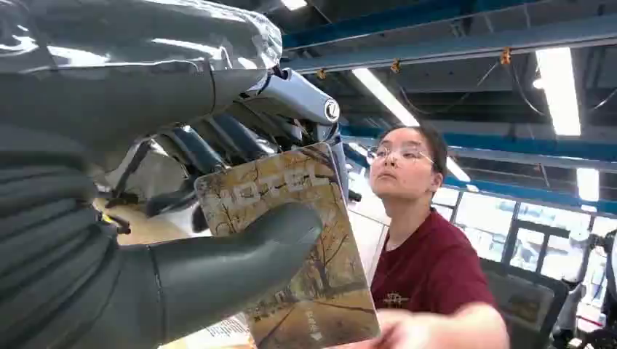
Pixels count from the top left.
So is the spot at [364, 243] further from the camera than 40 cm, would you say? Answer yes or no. yes
